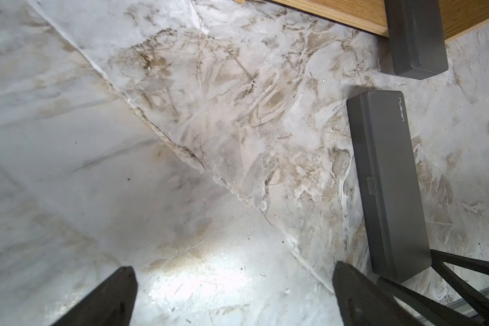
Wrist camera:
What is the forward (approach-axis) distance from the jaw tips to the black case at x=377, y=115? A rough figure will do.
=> Ignoring sideways offset, the black case at x=377, y=115 is ahead of the fingertips along the approach axis by 16cm.
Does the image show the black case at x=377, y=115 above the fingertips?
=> Yes.
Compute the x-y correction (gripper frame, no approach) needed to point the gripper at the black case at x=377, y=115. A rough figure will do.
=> To center the black case at x=377, y=115 on the tool axis, the gripper moves 16cm right and 3cm up.
